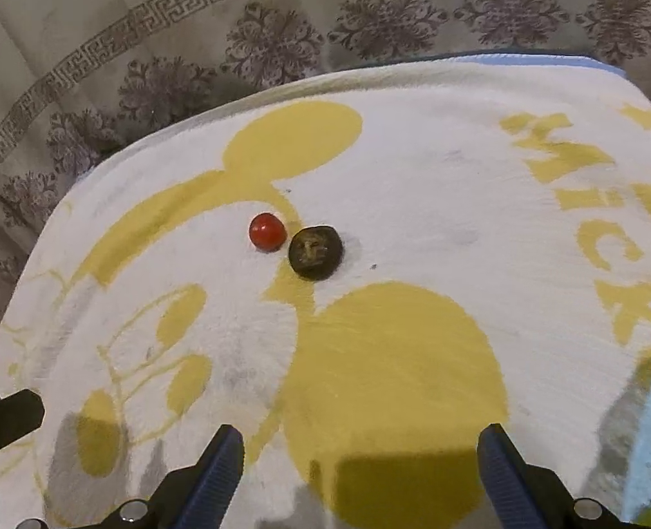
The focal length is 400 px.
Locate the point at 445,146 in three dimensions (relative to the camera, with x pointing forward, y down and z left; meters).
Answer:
(0.313, -0.102, -0.098)

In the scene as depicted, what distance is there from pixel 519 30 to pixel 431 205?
33.4cm

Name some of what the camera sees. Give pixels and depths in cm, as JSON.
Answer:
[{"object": "small red tomato", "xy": [266, 232], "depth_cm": 29.8}, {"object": "white towel", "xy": [426, 178], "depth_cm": 29.9}]

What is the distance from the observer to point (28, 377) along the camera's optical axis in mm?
326

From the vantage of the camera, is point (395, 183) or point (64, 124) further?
point (64, 124)

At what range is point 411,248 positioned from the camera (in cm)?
26.8

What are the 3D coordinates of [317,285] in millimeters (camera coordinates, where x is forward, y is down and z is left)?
(277, 15, 6)

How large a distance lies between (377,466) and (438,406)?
48 millimetres

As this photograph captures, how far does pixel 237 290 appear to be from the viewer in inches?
11.78

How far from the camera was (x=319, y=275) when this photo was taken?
0.907 ft

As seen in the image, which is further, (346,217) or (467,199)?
(346,217)

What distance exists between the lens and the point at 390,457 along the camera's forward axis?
0.194 metres

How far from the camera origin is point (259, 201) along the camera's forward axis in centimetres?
34.6

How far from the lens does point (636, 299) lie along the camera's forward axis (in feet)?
0.623

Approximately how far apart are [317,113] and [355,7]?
15.6 centimetres

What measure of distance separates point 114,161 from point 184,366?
0.381 metres

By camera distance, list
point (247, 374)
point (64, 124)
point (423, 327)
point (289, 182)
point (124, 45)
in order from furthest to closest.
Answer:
point (64, 124) → point (124, 45) → point (289, 182) → point (247, 374) → point (423, 327)

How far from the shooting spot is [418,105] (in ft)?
1.181
